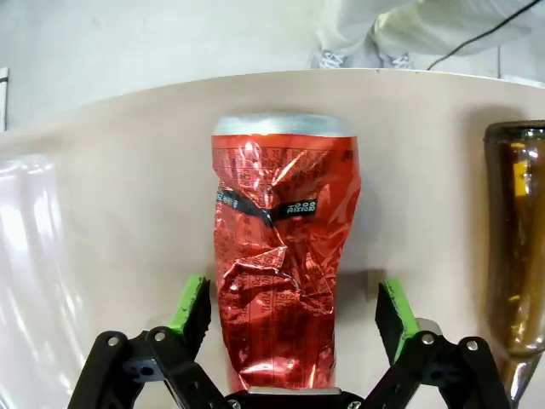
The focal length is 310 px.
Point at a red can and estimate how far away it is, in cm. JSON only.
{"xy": [278, 256], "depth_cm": 9.9}
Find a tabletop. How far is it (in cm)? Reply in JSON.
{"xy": [128, 169], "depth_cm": 13.9}
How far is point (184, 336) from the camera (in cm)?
10.0
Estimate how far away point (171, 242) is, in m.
0.145
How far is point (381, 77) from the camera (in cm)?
12.4
